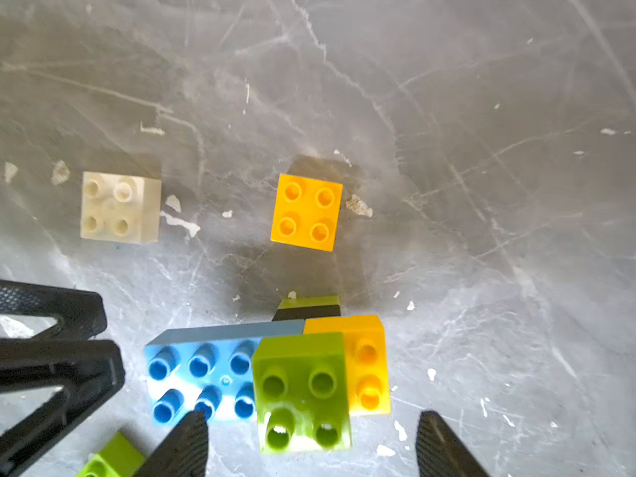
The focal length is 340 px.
(1) From this camera angle, which side of the blue brick near x=199, y=360 should you avoid searching to find the lime green brick near x=299, y=364: left or right?
A. right B. left
Solution: B. left
(2) If a photographer sorted just the yellow lego brick near x=309, y=199 and the lime green brick near x=299, y=364 into near and far layers, would the lime green brick near x=299, y=364 go in the background or the foreground?
A. the foreground B. the background
Solution: A. the foreground
(3) If someone said the lime green brick near x=299, y=364 is farther from the camera than the yellow lego brick near x=309, y=199, would they be wrong or right?
A. right B. wrong
Solution: B. wrong
(4) To line the yellow lego brick near x=309, y=199 up vertically with the blue brick near x=199, y=360 in the picture, must the yellow lego brick near x=309, y=199 slide to the right?
A. no B. yes
Solution: A. no
